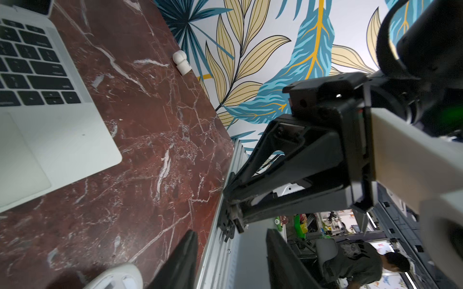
Along where the gripper points, the separation between its tips and the laptop seen at x=58, y=146 is four inches.
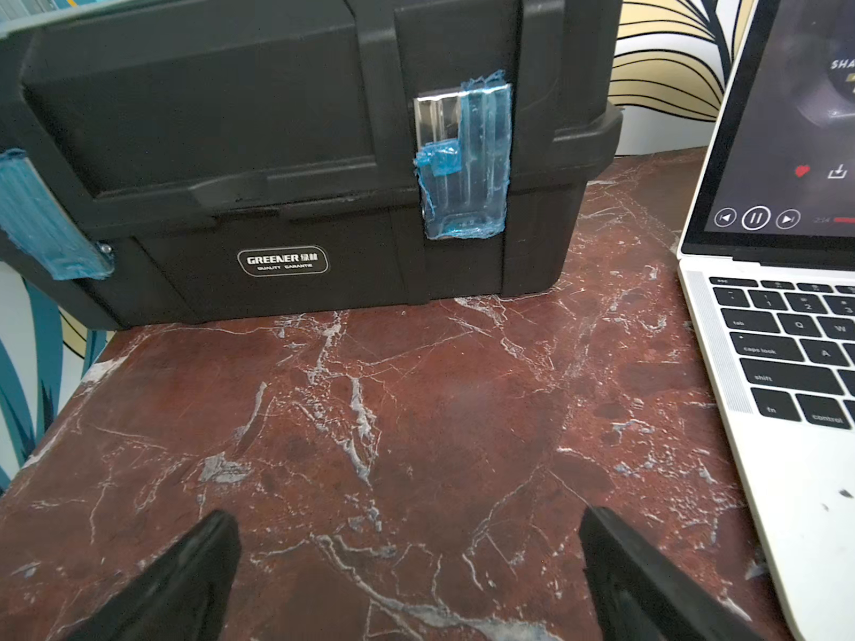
Along where the gripper points, the separation between its tips and the laptop seen at x=799, y=252 is seven inches.
